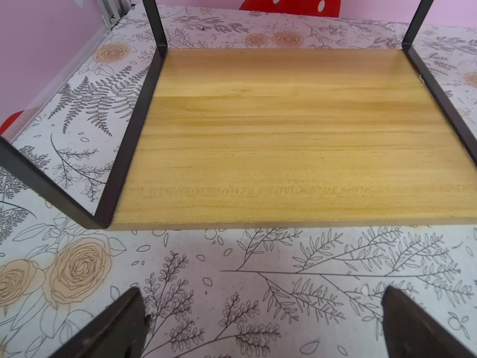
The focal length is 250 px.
Looking down the gripper's axis, how far ahead of the tips is the lowest board at pixel (306, 138)?
=> Roughly 133 mm
Which way should I jog the tool to line it up with the lowest board at pixel (306, 138), left or right?
=> Right
